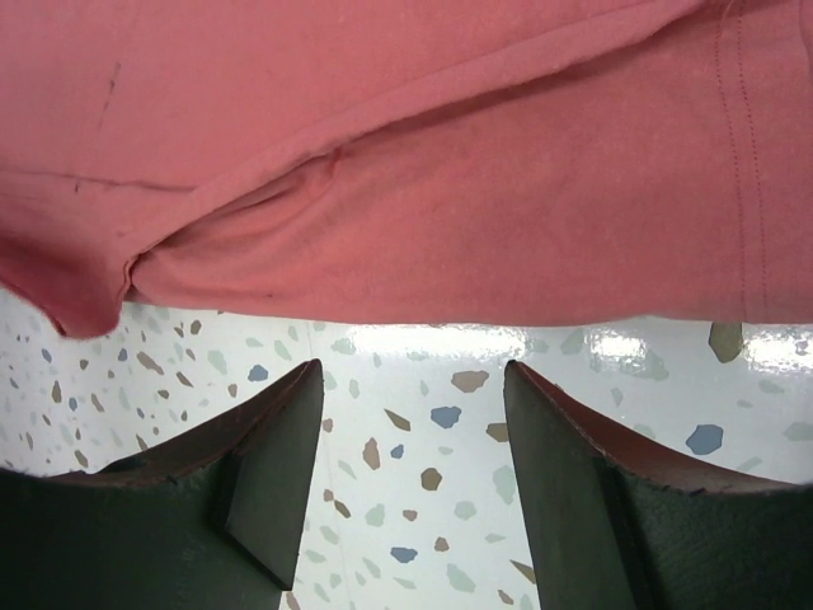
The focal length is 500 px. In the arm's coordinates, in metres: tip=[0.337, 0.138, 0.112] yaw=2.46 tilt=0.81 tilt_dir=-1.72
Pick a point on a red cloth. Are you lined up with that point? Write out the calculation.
Red cloth: pixel (503, 162)
Where the gripper would land if lowered straight down: (515, 313)
Offset right in the picture ≈ -0.007 m
Offset up in the picture ≈ 0.069 m
Picture right, in the arm's axes = (cos(yaw), sin(yaw)) = (cos(2.46), sin(2.46)) = (-0.777, 0.630)
Picture up, in the arm's axes = (-sin(yaw), cos(yaw)) = (-0.630, -0.777)
Move = offset right × picture right + offset up × picture up = -0.007 × (-0.777, 0.630) + 0.069 × (-0.630, -0.777) = (-0.038, -0.058) m
New position = tip + move = (0.337, 0.138) + (-0.038, -0.058) = (0.299, 0.080) m
Length of the move = √((-0.038)² + (-0.058)²) = 0.069 m
Lined up (within 0.02 m)? 0.069 ≥ 0.02, so no
